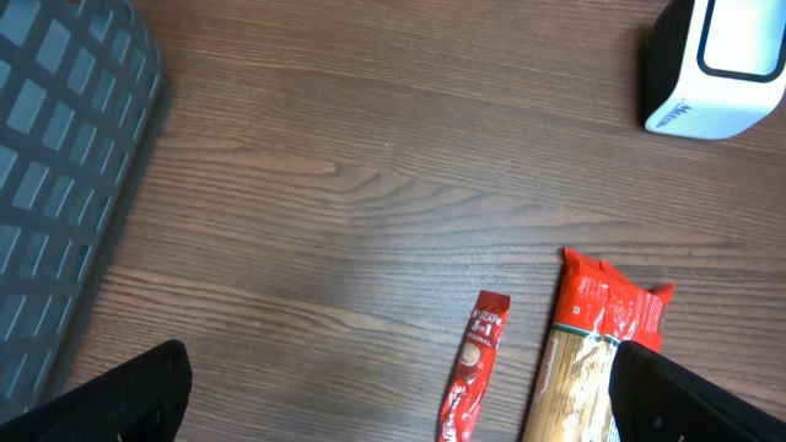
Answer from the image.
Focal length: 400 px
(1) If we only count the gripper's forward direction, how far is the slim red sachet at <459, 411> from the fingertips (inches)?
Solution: 5.5
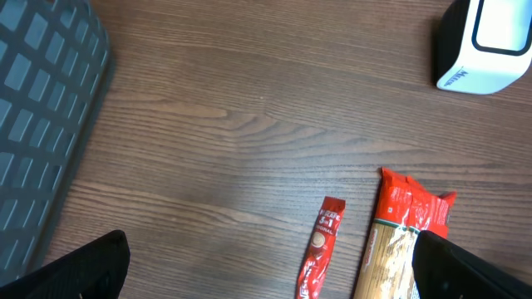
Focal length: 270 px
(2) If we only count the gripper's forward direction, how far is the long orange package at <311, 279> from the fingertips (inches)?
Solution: 5.5
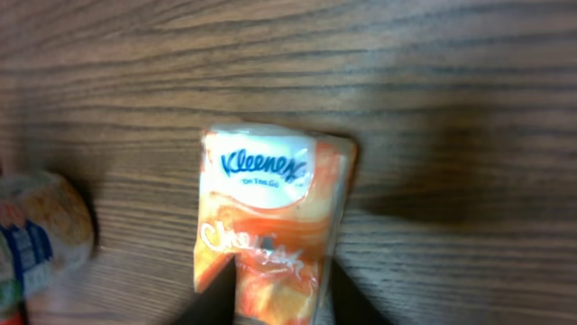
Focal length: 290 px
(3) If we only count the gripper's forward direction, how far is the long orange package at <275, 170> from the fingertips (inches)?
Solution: 0.4
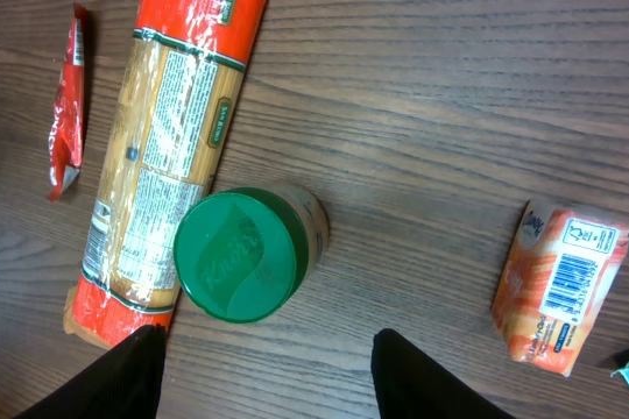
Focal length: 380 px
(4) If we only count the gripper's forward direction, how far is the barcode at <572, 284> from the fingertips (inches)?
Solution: 2.5
